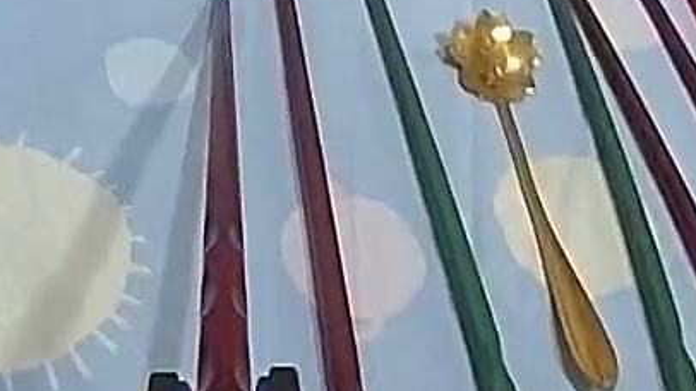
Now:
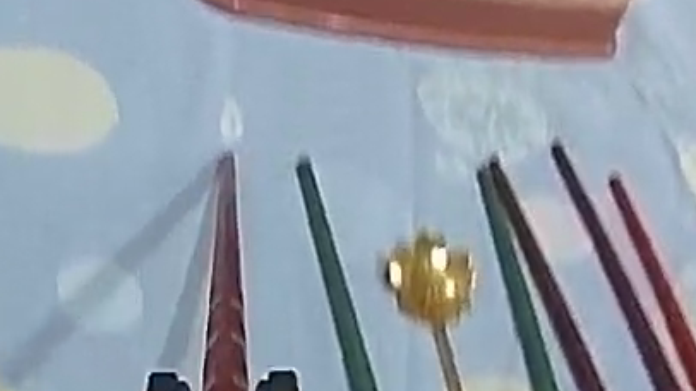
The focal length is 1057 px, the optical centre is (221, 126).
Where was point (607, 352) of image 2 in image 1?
[679, 137]
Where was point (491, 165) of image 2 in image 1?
out of view
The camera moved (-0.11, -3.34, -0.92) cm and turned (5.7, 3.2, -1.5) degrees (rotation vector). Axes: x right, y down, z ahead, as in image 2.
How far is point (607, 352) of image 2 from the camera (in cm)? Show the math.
Match in image 1: (679, 137)
Lens distortion: too large to triangulate
Depth ≈ 30.6 cm
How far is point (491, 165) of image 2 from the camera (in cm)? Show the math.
Match in image 1: out of view, so can't triangulate
Depth ≈ 35.6 cm
